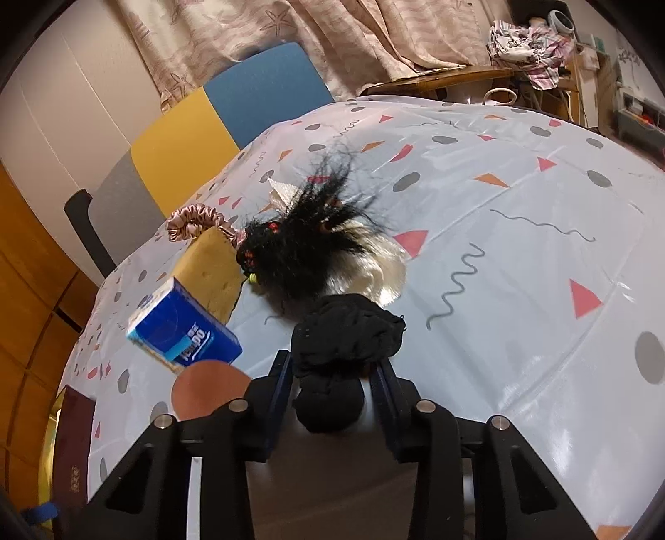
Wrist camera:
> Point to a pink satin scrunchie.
<193, 220>
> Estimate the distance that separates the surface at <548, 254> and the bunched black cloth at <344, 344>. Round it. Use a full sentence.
The Euclidean distance from the surface at <548, 254> to the bunched black cloth at <344, 344> measures 0.14 m.
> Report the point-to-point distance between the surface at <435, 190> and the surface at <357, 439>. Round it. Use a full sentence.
The vector from the surface at <435, 190> to the surface at <357, 439> has a length of 0.20 m.
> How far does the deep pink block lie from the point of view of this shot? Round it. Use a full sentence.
I don't see any deep pink block in this image.
